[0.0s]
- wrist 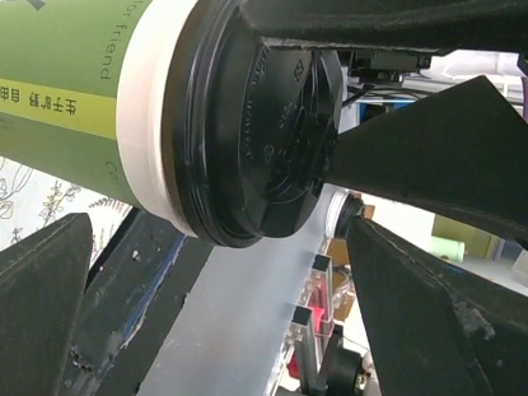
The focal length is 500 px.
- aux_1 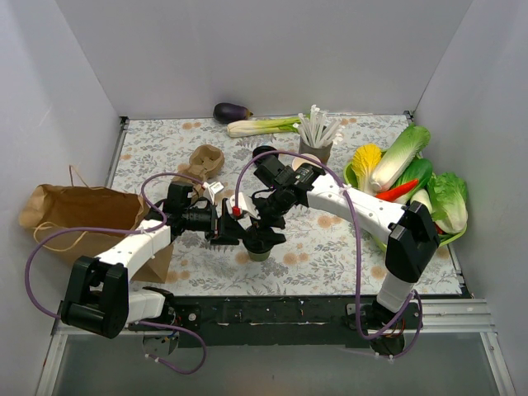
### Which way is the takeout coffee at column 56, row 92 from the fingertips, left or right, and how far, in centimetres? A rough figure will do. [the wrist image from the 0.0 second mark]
5 to the left

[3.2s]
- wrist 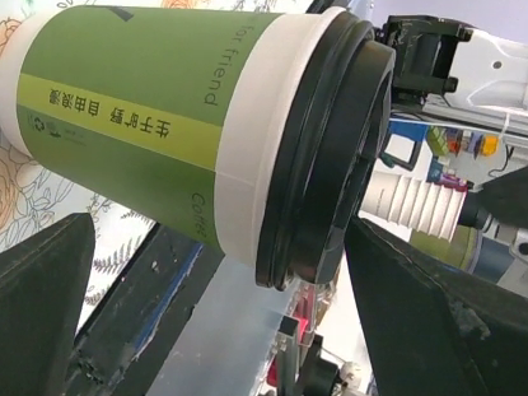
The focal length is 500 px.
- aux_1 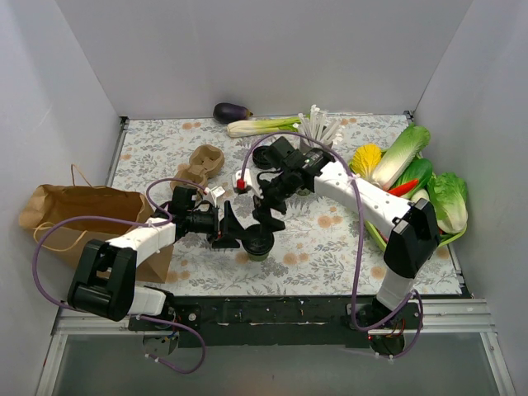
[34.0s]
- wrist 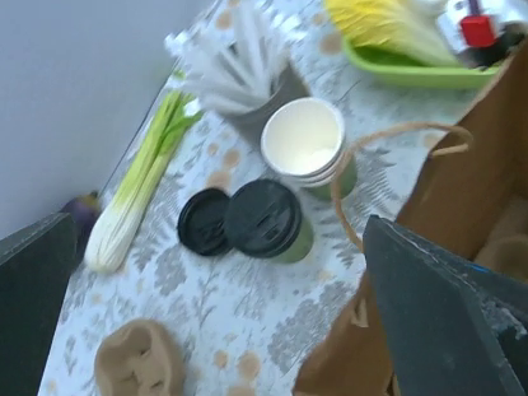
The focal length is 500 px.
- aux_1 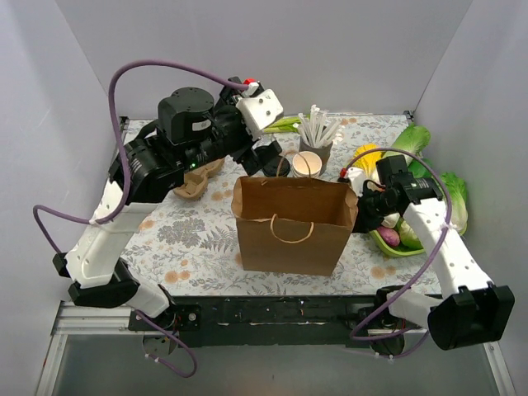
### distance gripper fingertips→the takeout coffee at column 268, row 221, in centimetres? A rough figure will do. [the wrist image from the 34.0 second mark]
39

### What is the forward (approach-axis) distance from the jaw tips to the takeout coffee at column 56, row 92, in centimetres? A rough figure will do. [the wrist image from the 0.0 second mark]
3

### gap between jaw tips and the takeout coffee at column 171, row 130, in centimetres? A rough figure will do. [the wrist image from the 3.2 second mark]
3

